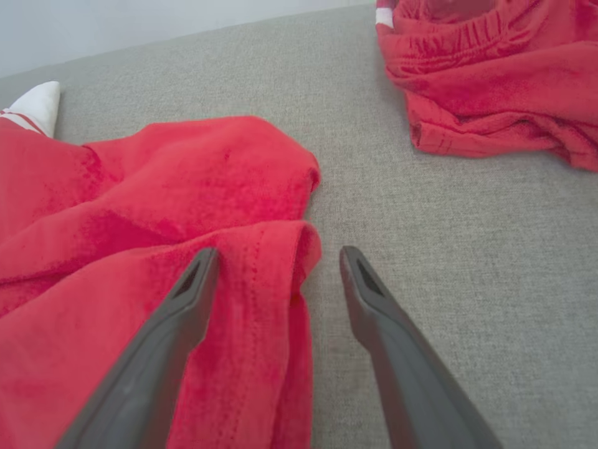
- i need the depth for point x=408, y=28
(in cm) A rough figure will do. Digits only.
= 17
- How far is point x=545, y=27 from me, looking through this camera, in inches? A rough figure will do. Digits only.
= 7
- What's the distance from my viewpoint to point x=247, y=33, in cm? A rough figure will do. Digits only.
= 27
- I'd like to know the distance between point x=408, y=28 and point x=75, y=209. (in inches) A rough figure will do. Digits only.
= 8
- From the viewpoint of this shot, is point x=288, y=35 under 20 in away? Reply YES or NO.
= YES.
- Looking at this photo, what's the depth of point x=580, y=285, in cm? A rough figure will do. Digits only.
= 14
